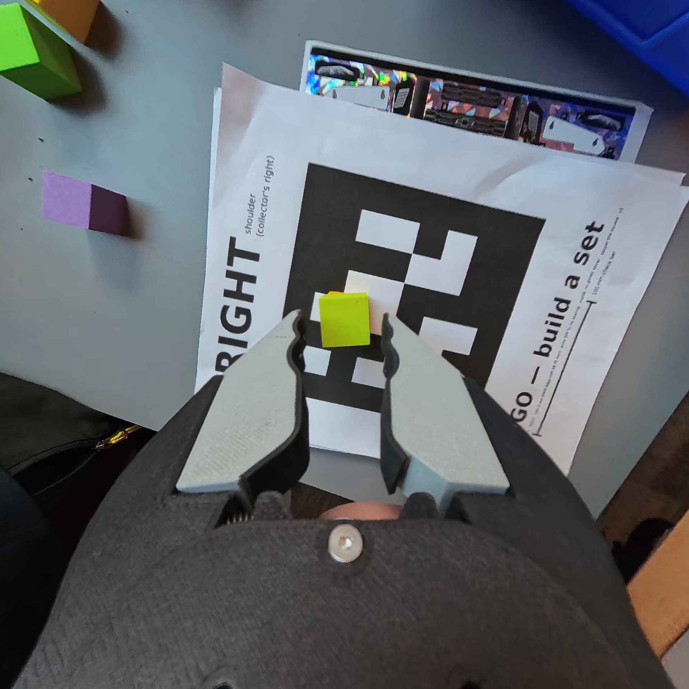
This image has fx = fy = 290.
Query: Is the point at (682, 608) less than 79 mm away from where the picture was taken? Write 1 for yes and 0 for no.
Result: 0
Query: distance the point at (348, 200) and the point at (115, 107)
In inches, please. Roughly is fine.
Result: roughly 6 in
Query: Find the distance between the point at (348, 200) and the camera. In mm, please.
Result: 180 mm.
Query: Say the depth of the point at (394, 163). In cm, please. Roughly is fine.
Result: Close to 17 cm.
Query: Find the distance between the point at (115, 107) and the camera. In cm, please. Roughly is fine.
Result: Roughly 17 cm.
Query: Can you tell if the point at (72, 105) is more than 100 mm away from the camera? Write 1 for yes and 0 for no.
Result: 1
